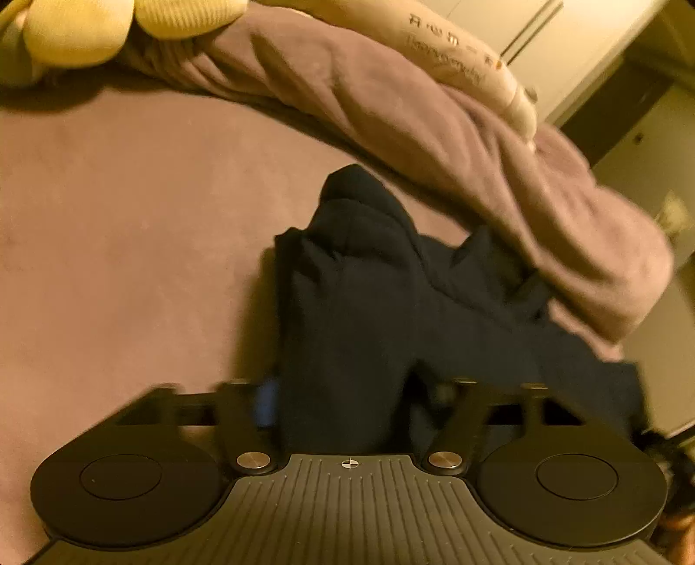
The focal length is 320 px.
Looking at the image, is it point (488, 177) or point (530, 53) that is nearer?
point (488, 177)

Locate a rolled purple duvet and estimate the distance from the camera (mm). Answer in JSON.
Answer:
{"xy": [435, 152], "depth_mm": 379}

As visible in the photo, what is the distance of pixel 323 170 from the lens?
0.35 metres

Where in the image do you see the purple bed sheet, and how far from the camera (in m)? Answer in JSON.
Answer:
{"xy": [130, 217], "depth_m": 0.207}

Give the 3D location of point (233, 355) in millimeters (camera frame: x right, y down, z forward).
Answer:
(-74, 43, 197)

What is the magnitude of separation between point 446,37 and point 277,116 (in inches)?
11.82

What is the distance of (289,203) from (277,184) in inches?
1.05

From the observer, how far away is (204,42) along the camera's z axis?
28.8 centimetres

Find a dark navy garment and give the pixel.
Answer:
(356,283)

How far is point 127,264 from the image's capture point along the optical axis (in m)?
0.19

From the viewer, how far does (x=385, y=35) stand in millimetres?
371

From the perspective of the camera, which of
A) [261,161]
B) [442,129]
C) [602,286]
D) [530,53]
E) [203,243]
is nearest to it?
[203,243]

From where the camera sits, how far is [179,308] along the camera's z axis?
0.637 ft

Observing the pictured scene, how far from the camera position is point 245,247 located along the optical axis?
0.810 ft

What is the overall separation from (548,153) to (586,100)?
10.732 feet

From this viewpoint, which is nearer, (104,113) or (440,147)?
(104,113)

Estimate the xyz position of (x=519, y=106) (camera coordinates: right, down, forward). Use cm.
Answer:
(31.5, -33.4, 46.5)

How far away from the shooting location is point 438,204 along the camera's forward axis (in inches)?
17.20

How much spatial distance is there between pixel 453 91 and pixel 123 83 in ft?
1.59

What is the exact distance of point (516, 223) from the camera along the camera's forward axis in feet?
1.39
